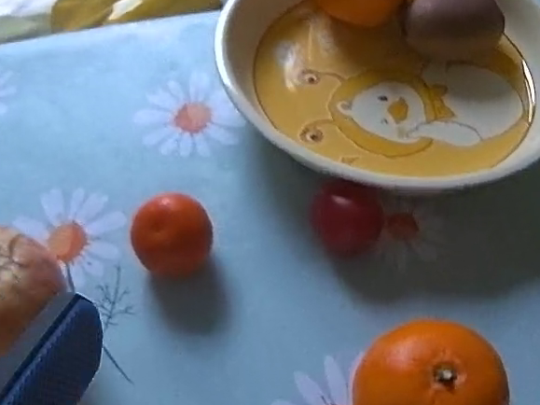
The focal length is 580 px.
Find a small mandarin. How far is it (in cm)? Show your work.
Pixel: (171, 234)
Edge pixels: (171, 192), (171, 279)
Size in pixels = 279 - 192 = 87 px
Actual size ≈ 3.7 cm
Distance from the camera = focal length × actual size / size in pixels = 580 × 3.7 / 87 = 24.7 cm
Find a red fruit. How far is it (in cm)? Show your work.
Pixel: (346, 218)
Edge pixels: (309, 208), (382, 232)
Size in pixels = √((382 - 309)² + (232 - 208)²) = 77 px
Actual size ≈ 3.4 cm
Distance from the camera = focal length × actual size / size in pixels = 580 × 3.4 / 77 = 25.6 cm
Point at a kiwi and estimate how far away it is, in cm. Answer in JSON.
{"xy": [455, 20], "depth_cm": 31.5}
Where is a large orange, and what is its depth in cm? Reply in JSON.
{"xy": [430, 393], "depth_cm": 17.7}
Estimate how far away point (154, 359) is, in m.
0.218
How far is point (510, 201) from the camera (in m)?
0.283
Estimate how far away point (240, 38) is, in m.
0.312
